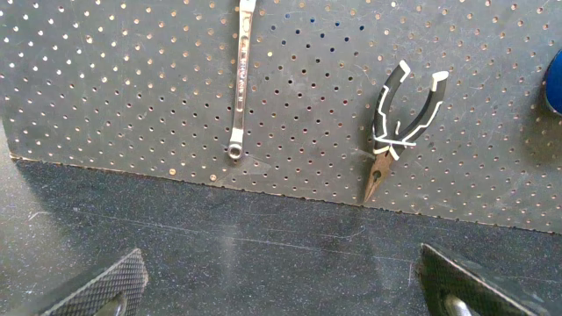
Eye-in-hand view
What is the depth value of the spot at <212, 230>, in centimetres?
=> Estimated at 30.6 cm.
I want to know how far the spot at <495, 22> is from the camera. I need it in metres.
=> About 0.283 m from the camera.
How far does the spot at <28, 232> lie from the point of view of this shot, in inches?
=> 10.8 in or so.
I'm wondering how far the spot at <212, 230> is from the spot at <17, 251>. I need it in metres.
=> Around 0.173 m, point to point.
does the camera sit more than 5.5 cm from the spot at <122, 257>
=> Yep.
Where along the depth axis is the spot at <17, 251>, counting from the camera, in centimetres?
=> It's about 25.4 cm away.
